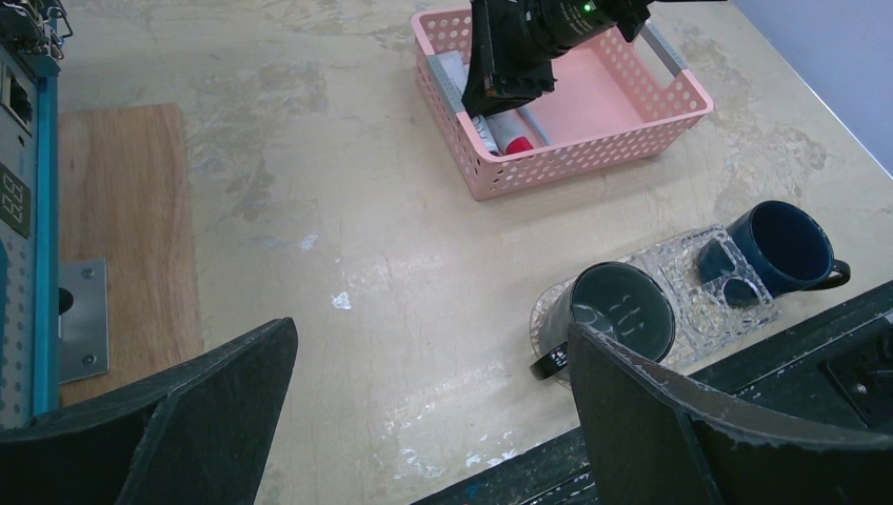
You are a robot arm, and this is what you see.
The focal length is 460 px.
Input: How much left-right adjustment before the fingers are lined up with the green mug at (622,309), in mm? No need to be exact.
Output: right by 161 mm
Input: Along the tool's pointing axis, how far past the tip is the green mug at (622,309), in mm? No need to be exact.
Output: 156 mm
